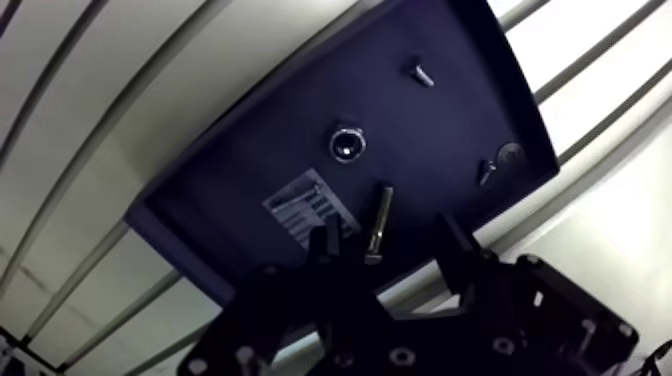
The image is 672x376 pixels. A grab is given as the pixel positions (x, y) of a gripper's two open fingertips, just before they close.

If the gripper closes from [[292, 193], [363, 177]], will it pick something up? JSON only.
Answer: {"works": false, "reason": "misses"}

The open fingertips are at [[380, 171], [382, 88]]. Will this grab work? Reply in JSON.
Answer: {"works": false, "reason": "misses"}

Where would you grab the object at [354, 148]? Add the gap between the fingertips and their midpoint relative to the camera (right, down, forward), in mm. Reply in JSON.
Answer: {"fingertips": [[308, 147], [383, 133]], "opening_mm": 40, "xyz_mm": [13, -27, 196]}

